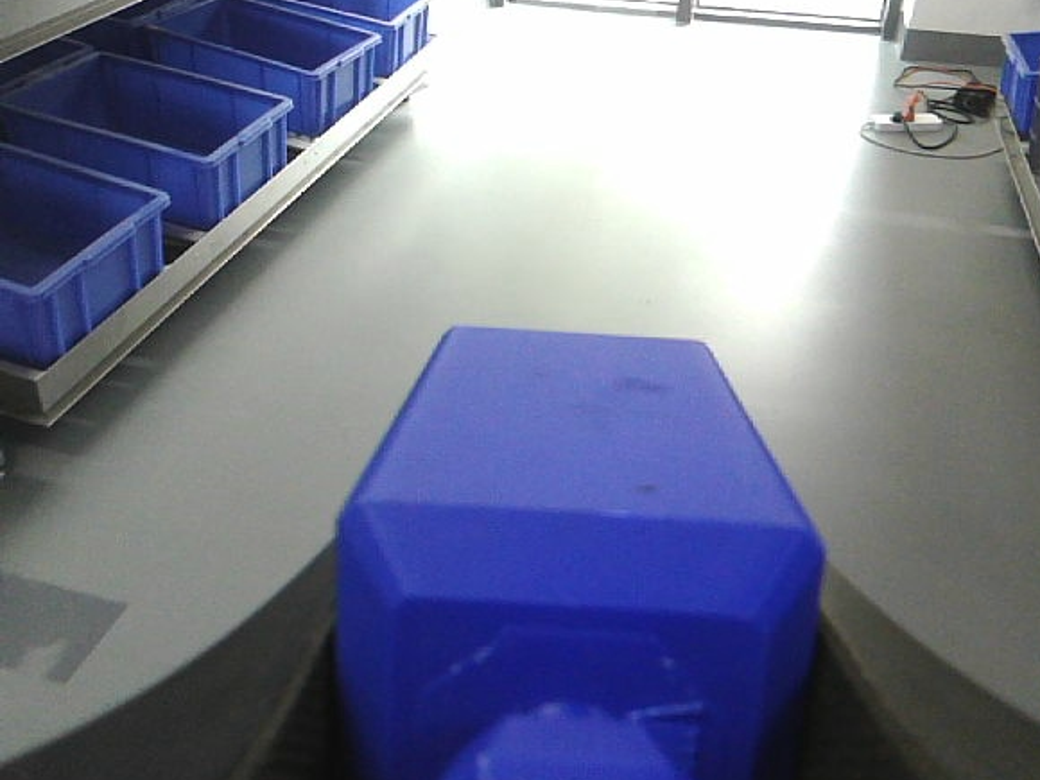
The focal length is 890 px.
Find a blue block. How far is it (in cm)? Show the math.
Pixel: (583, 554)
Endpoints: (341, 573), (820, 573)
Span in the image = 820 - 341 = 479 px
Physical span ~ 4.6 cm
Distance from the camera = focal length * physical span / span in the image = 890 * 4.6 / 479 = 8.5 cm
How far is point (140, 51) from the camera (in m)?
2.139
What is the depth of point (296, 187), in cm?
214.0
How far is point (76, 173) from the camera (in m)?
1.608
